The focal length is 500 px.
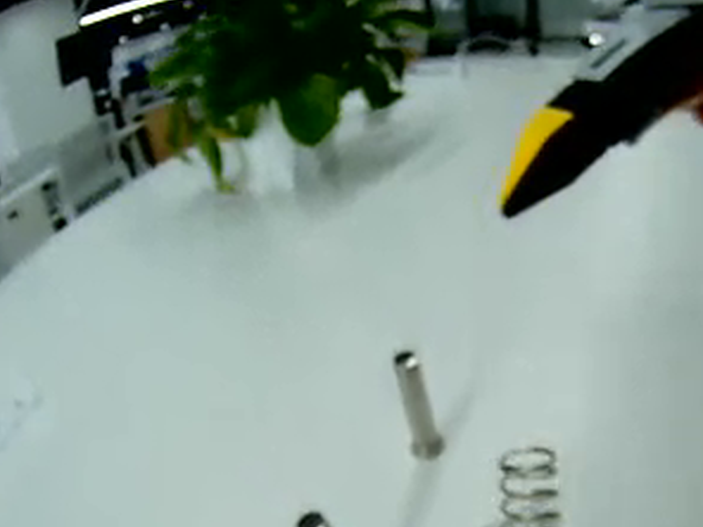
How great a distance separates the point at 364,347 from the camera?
331 millimetres

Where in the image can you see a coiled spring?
[528,511]

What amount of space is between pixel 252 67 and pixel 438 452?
492 millimetres

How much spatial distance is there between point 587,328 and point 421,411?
134 millimetres

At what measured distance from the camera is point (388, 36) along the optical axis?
636 mm

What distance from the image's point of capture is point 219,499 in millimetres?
249

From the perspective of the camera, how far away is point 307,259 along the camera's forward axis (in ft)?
1.543

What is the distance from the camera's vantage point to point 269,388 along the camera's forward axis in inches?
12.63

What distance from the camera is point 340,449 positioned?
25.7 centimetres

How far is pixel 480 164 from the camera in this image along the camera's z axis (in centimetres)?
59.9

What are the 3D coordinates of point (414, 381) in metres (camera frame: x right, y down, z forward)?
(0.027, 0.051, 0.216)

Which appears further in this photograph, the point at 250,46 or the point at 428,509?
the point at 250,46

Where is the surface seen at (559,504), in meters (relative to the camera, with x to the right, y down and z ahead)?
(0.088, 0.107, 0.190)

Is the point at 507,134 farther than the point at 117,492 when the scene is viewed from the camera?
Yes

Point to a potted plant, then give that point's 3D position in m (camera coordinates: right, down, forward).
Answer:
(286, 58), at (-0.091, -0.238, 0.557)

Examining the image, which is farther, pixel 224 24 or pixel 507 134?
pixel 507 134

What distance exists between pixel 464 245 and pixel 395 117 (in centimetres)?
59.3

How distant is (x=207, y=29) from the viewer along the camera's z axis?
591 millimetres

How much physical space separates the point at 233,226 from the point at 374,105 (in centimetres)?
24.4
